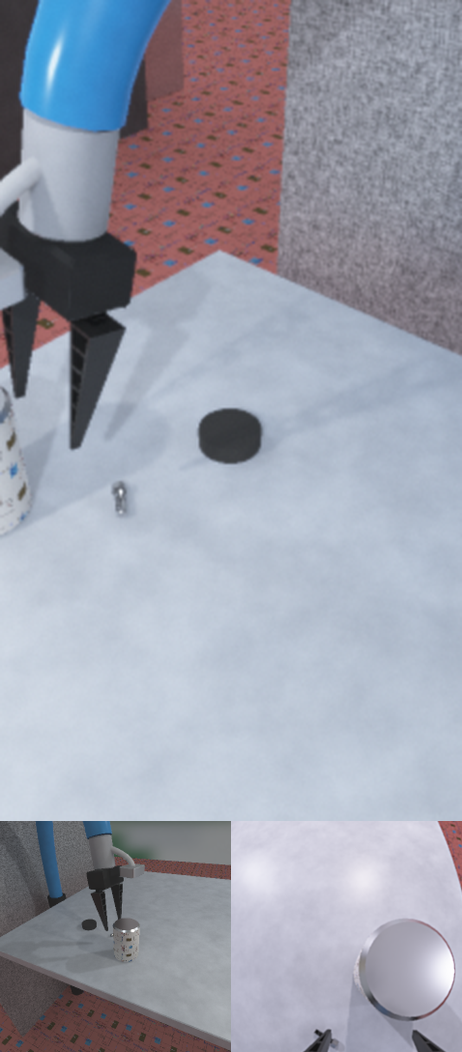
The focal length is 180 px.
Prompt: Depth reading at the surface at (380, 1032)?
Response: Around 7.9 inches.

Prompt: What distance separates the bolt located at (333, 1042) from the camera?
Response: Roughly 7.4 inches from the viewpoint.

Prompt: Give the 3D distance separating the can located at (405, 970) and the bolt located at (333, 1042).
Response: roughly 5.6 inches

